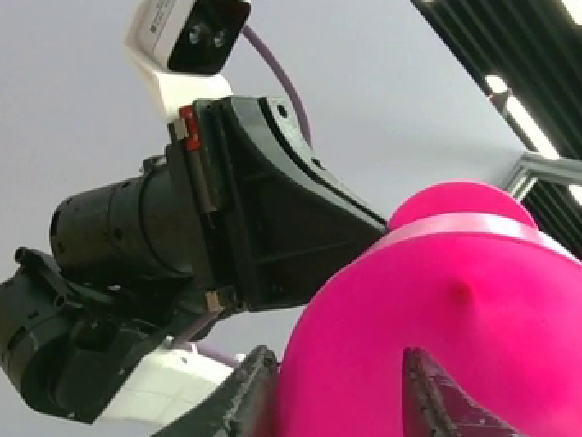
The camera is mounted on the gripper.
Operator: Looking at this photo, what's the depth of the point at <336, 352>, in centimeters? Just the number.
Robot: 14.9
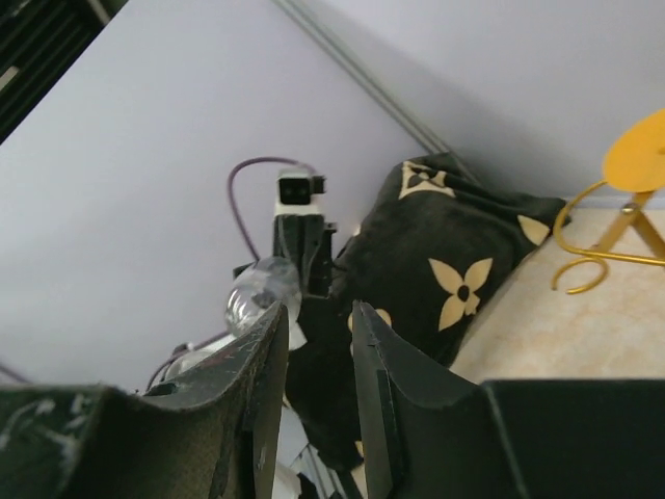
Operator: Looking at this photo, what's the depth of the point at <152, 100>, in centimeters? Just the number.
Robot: 84.0
